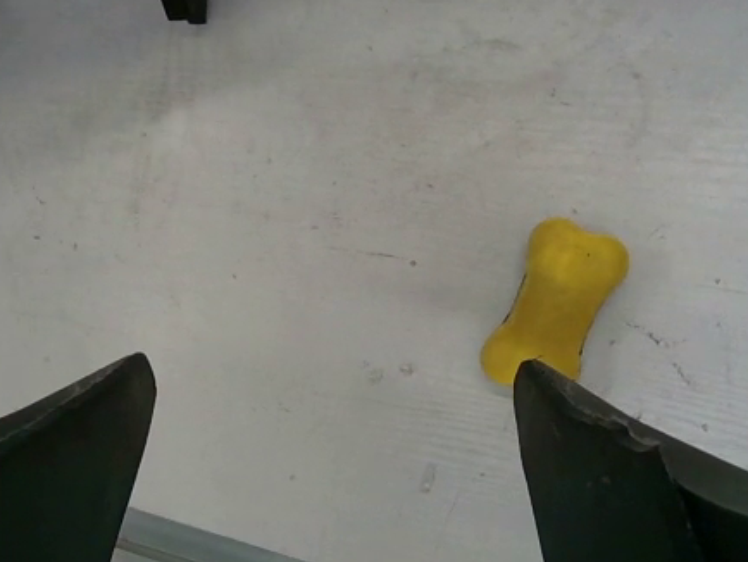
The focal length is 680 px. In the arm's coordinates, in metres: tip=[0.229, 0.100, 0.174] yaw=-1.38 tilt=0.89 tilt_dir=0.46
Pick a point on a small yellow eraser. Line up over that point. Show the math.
Small yellow eraser: at (576, 264)
Spot straight below the gripper: (460, 320)
Error right in the image: about 0.050 m
Error up in the image: about 0.025 m
Image right, in the arm's axes = (cos(yaw), sin(yaw)) = (cos(-1.38), sin(-1.38)) = (0.190, -0.982)
Image up, in the arm's axes = (-sin(yaw), cos(yaw)) = (0.982, 0.190)
Move = error right * image right + error up * image up = 0.050 * (0.190, -0.982) + 0.025 * (0.982, 0.190) = (0.034, -0.044) m
Goal = tip + move = (0.229, 0.100) + (0.034, -0.044) = (0.263, 0.056) m
Length of the move = sqrt(0.034^2 + (-0.044)^2) = 0.056 m
Already lined up (within 0.02 m)? 0.056 >= 0.02, so no
